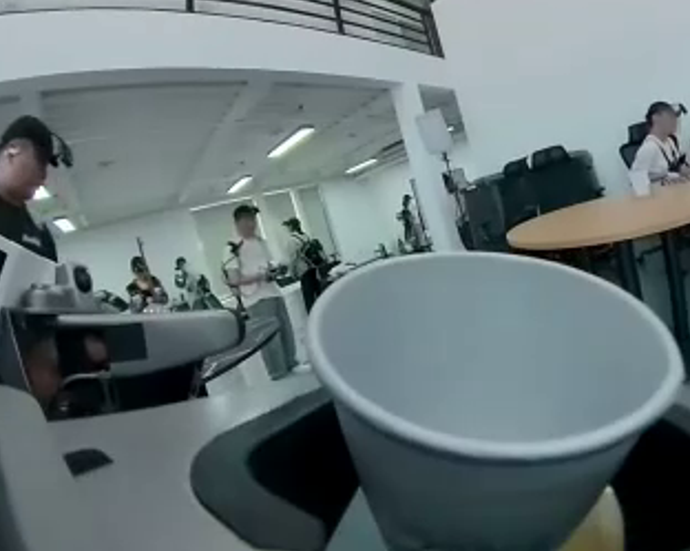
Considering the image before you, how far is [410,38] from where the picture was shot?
3490 millimetres

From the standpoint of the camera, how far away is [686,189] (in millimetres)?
831

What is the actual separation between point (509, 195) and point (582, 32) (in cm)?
190.0

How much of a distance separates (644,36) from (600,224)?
2765mm

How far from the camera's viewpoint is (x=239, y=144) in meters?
4.892

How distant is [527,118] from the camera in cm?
295.3

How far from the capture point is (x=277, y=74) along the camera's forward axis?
104.05 inches

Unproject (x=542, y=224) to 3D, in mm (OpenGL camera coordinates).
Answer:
(829, 203, -1240)

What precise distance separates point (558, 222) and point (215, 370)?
134.9cm

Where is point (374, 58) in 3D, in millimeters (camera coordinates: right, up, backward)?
(162, 2175, -3033)

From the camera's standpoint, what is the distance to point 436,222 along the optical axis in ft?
11.321

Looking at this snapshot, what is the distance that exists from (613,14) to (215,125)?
4.545 meters

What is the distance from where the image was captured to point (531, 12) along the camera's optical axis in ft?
8.123

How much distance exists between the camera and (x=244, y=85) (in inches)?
119.89

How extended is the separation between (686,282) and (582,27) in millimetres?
2701

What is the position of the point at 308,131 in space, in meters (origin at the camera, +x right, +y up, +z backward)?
(-0.539, 1.771, -4.164)

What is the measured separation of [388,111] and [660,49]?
368.2cm

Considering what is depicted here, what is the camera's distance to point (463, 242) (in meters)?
3.524
